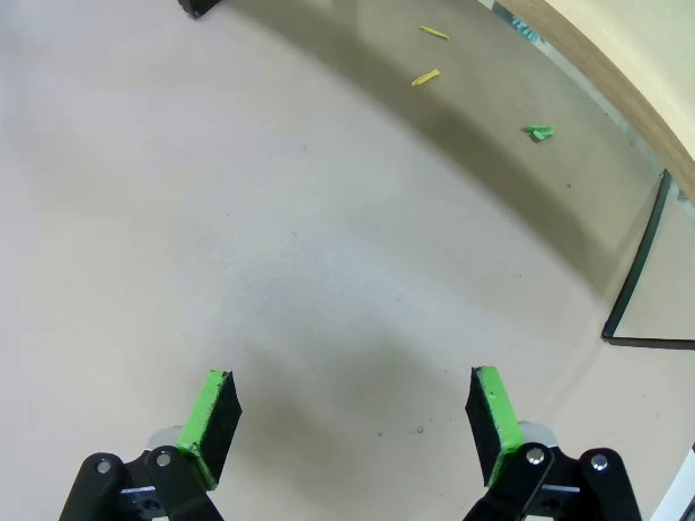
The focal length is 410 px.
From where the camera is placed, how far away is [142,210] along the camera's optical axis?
0.772ft

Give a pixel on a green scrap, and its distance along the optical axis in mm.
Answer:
[537, 132], 279 mm

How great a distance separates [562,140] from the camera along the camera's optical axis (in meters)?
0.28

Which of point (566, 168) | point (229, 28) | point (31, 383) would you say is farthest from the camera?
point (566, 168)

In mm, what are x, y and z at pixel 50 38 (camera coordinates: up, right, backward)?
(185, -245, -236)

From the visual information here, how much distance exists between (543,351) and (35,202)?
37.3 centimetres

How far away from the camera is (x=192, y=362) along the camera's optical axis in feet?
0.76

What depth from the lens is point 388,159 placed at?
25.9 cm

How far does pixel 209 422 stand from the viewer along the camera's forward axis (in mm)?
107

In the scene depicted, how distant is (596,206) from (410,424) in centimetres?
21.9

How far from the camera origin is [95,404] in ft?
0.71

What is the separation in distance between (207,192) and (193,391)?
0.406 feet

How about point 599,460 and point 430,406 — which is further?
point 430,406

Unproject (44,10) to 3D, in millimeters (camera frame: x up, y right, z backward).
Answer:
(223, -267, -237)

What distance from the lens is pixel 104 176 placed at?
0.766ft

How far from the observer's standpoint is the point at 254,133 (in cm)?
25.0

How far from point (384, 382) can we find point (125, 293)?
0.561ft

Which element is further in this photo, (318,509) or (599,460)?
(318,509)
